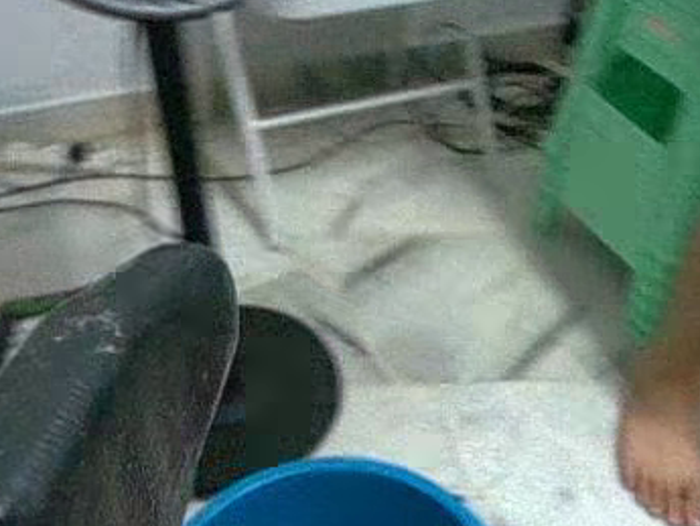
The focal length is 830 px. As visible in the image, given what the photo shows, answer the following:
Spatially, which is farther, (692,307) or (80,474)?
(692,307)

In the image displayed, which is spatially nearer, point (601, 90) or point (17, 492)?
point (17, 492)

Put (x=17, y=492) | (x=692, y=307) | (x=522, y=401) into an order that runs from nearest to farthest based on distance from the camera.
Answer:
(x=17, y=492)
(x=692, y=307)
(x=522, y=401)

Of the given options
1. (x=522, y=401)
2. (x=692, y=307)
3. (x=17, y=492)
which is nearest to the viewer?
(x=17, y=492)

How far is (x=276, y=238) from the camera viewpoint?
49.28 inches

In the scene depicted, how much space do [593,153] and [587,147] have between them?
0.046 ft

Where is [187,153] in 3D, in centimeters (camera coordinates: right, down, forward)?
(-15.5, -10.6, 81.5)

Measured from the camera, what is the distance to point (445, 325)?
113.5cm

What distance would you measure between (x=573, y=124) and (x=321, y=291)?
1.413ft

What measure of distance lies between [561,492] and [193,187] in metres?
0.533

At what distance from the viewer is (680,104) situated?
949mm

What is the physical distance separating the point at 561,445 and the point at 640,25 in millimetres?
531

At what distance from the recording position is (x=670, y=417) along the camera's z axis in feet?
3.083

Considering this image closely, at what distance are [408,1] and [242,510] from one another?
2.418 ft

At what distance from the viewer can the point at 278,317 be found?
1.125 m

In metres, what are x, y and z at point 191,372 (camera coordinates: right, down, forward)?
(-0.017, 0.012, 0.090)

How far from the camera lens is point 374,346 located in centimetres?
111.0

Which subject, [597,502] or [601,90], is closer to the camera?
[597,502]

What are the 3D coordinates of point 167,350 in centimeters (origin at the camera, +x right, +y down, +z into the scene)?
(-1.7, 0.8, 8.2)

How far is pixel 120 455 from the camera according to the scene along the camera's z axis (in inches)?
2.84

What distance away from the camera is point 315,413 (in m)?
1.009

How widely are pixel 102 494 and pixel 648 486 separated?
95.5 centimetres

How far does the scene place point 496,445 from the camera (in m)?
0.989
